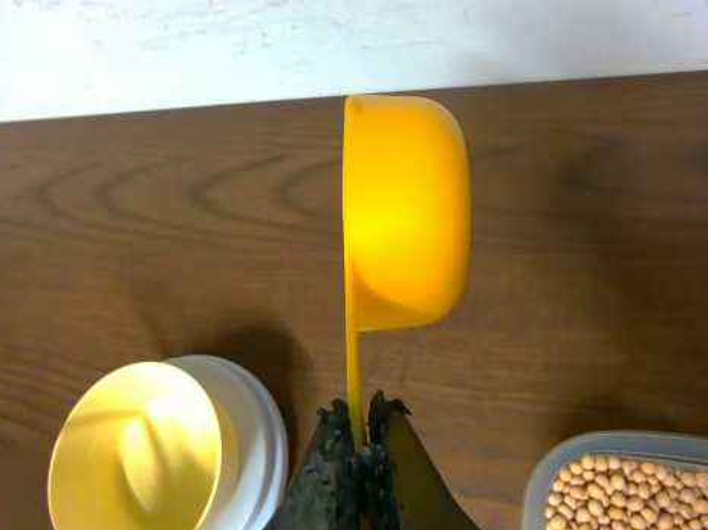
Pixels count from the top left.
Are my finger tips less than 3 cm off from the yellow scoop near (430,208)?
No.

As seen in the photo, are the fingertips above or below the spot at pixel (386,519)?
Above.

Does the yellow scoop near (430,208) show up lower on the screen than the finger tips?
No.

